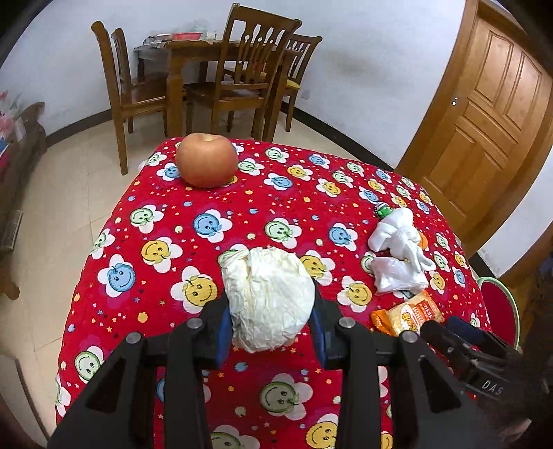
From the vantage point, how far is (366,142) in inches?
62.71

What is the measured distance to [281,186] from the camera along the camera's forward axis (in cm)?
27.4

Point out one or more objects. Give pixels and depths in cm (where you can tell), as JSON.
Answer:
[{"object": "red smiley tablecloth", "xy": [194, 249], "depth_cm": 18.7}, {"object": "crumpled white paper ball", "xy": [268, 295], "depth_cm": 9.4}, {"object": "table", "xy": [196, 53], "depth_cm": 68.0}, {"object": "door", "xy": [490, 103]}, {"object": "wrapper", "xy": [408, 312], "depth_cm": 16.0}, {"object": "apple", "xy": [206, 159], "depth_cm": 21.6}]

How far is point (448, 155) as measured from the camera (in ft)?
3.985

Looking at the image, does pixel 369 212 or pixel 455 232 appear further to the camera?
pixel 455 232

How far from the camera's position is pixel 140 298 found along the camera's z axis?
0.466 ft

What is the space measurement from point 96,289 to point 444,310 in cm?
37.8

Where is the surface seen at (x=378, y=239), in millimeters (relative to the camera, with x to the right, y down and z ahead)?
(117, 12, 217)

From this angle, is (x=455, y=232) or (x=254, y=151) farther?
(x=455, y=232)

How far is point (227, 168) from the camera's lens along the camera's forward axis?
0.237m

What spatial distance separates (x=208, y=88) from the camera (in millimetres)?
969

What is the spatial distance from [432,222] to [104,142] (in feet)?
6.704

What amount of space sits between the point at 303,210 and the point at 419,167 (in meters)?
1.791

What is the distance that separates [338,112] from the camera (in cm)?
165.8

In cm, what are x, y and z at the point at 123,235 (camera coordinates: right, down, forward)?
(-15.0, 0.7, 17.3)

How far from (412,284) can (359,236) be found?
0.088 meters

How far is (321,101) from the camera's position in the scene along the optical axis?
5.650 ft

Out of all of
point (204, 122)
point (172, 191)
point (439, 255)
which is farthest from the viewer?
point (204, 122)
